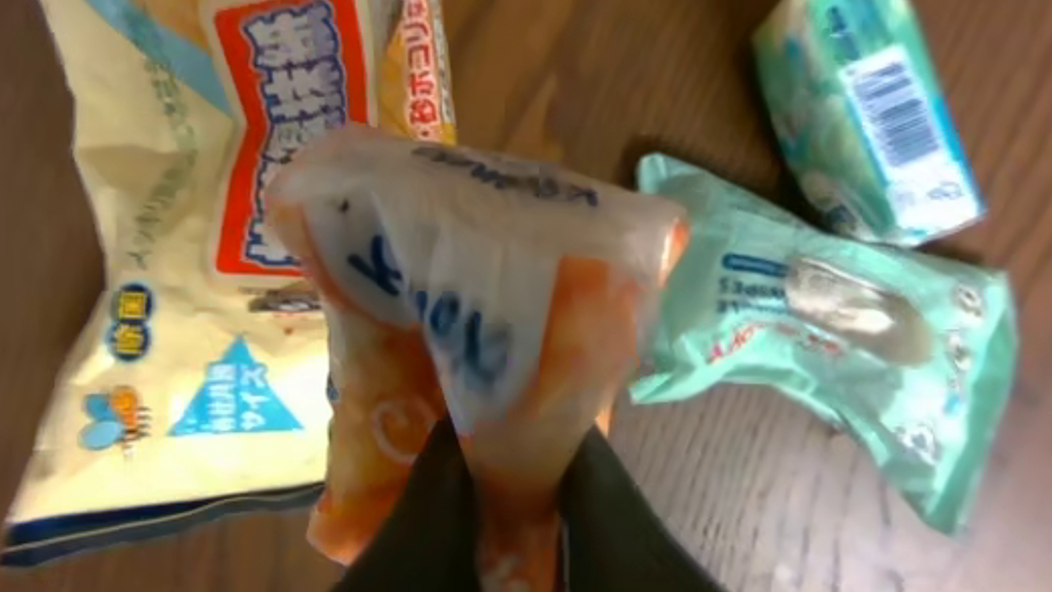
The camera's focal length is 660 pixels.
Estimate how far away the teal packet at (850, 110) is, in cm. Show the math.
Physical span ~ 4.6 cm
Edges: (777, 137), (935, 80)
Span in the image = sqrt((935 - 777)**2 + (137 - 80)**2) = 168 px
Depth = focal length * physical span / span in the image = 660 * 4.6 / 168 = 18.1 cm
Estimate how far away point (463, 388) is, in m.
0.076
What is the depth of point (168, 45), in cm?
18.2
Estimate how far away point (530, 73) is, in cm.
21.8
